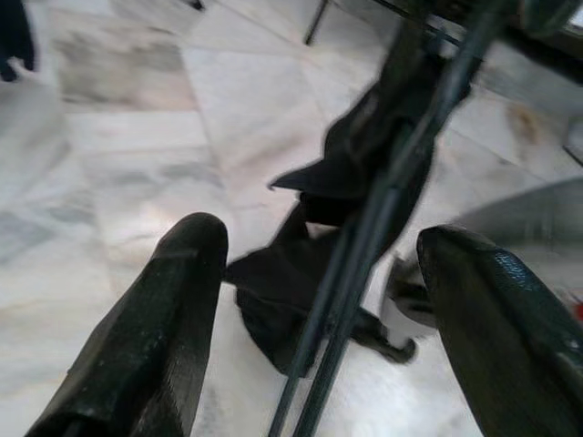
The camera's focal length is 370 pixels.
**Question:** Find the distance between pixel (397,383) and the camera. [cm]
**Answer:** Roughly 71.3 cm from the viewpoint.

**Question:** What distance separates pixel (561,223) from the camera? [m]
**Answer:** Depth: 0.269 m.

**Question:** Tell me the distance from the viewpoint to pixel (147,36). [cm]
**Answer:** Approximately 99.8 cm.

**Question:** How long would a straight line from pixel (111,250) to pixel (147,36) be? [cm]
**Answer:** ~61.5 cm

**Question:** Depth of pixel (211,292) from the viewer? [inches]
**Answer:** That's 3.3 in.

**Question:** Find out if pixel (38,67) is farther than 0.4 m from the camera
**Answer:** Yes.

